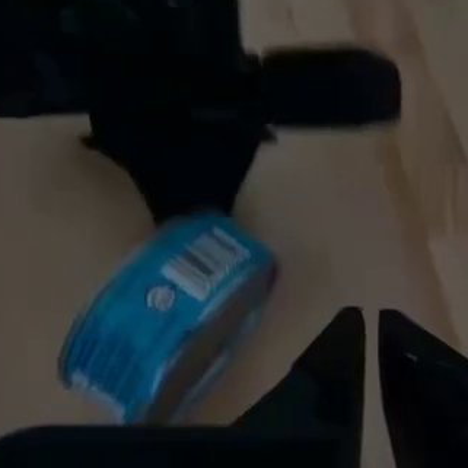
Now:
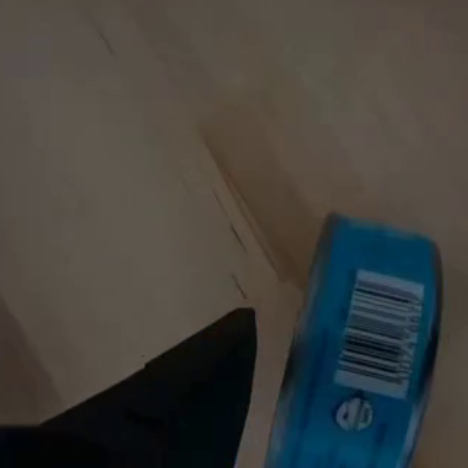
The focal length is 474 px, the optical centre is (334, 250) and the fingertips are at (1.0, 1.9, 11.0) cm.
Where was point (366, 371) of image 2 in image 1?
[186, 273]
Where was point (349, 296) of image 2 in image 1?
[198, 235]
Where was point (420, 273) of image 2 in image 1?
[249, 245]
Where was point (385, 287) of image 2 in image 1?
[225, 240]
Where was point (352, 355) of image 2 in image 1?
[182, 260]
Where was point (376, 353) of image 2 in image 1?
[198, 266]
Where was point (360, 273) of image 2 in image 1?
[215, 228]
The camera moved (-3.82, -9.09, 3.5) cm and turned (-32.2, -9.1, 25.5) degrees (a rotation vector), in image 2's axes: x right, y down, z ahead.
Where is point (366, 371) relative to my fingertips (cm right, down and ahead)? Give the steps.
Same point in image 1: (186, 273)
Lens distortion: small
Without the rotation = (186, 273) rotated by (32.2, 9.1, -25.5) degrees = (217, 51)
Shift in y = 51 - 371 = -320 px
Pixels from centre = 51 - 250 = -199 px
Depth = (focal length × move down - pixels from centre × move ahead) / shift = (474 × (-9.09) - (-199) × 3.5) / (-320) = (-4308.66 - (-696.5)) / (-320) = -3612.16 / (-320) = 11.3 cm
Right of the camera = (x - centre x) × depth / focal length = (366 - 334) × 11.3 / 474 = 0.8 cm
Down from the camera = (y - centre y) × depth / focal length = (371 - 250) × 11.3 / 474 = 2.9 cm
Offset = (right, down, depth) - fingertips = (0.8, 2.9, 11.3) - (1.0, 1.9, 11.0) = (-0.2, 1.0, 0.3) cm
Between the fingers? maybe
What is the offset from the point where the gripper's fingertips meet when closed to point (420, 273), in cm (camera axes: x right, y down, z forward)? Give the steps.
Same point in image 1: (249, 245)
Lens distortion: small
Without the rotation = (249, 245) rotated by (32.2, 9.1, -25.5) degrees = (259, -14)
Shift in y = -14 - 273 = -287 px
Pixels from centre = -14 - 250 = -264 px
Depth = (focal length × move down - pixels from centre × move ahead) / shift = (474 × (-9.09) - (-264) × 3.5) / (-287) = (-4308.66 - (-924)) / (-287) = -3384.66 / (-287) = 11.8 cm
Right of the camera = (x - centre x) × depth / focal length = (420 - 334) × 11.8 / 474 = 2.1 cm
Down from the camera = (y - centre y) × depth / focal length = (273 - 250) × 11.8 / 474 = 0.6 cm
Offset = (right, down, depth) - fingertips = (2.1, 0.6, 11.8) - (1.0, 1.9, 11.0) = (1.1, -1.3, 0.8) cm
Between the fingers? maybe
